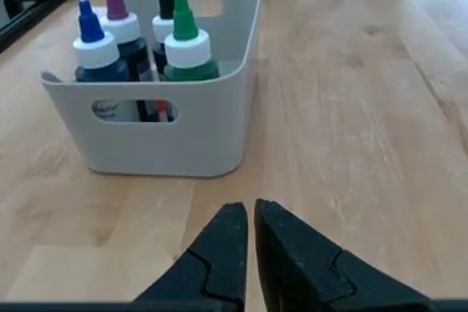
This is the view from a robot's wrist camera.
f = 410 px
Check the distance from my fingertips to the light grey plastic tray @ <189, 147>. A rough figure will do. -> 164mm
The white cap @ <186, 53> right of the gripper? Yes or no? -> no
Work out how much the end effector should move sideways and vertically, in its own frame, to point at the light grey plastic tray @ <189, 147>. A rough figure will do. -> left: 23mm / down: 42mm
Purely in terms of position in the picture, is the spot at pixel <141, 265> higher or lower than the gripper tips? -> lower
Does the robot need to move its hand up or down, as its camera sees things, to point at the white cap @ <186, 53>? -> up
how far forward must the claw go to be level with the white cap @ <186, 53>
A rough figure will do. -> 143mm
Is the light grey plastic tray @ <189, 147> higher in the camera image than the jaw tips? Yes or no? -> yes
